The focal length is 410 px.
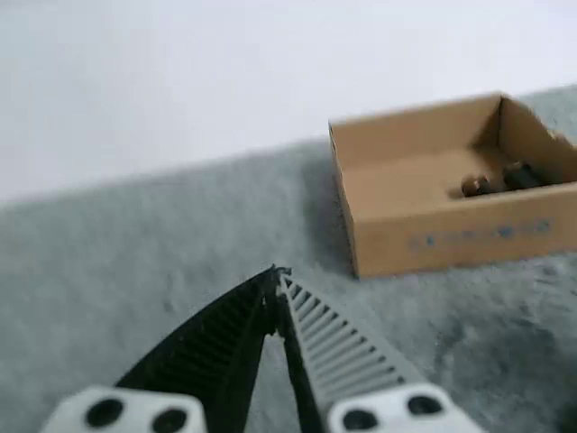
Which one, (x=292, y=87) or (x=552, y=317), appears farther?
(x=292, y=87)

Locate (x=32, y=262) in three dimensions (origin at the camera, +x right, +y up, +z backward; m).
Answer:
(-0.220, -0.039, -0.350)

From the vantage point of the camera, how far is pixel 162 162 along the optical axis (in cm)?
44.9

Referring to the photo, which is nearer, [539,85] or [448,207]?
[448,207]

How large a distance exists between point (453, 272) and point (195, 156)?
0.977 feet

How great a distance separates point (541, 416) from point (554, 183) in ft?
0.557

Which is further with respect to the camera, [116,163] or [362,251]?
[116,163]

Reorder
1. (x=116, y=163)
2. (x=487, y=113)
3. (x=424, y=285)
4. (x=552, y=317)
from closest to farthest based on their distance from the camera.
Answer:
(x=552, y=317) → (x=424, y=285) → (x=487, y=113) → (x=116, y=163)

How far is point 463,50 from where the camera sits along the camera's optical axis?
40.8 cm

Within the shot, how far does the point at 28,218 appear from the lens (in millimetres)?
417

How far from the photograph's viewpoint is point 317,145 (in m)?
0.437

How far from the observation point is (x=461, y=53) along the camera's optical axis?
0.410 meters

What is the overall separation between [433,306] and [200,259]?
172 millimetres

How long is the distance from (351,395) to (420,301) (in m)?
0.182

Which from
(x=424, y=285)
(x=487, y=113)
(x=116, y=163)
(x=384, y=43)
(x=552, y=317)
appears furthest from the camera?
(x=116, y=163)

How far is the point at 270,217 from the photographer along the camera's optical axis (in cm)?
34.5

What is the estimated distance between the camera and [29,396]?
0.238m

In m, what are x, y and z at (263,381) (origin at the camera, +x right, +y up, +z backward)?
(-0.014, -0.089, -0.221)

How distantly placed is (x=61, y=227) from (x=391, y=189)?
309mm

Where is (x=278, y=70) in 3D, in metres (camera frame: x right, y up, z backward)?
(-0.012, 0.145, -0.404)

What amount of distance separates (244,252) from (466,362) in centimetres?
16.9

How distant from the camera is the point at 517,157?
33.2cm

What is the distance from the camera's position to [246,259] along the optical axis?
30.6 cm
